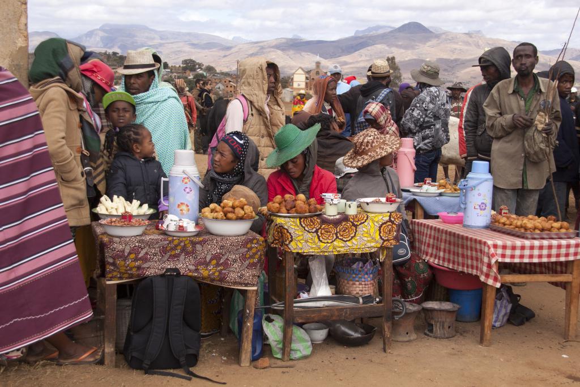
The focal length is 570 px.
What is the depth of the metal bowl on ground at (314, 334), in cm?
433.2
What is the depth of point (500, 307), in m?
4.766
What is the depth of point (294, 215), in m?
3.863
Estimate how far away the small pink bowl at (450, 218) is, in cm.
490.2
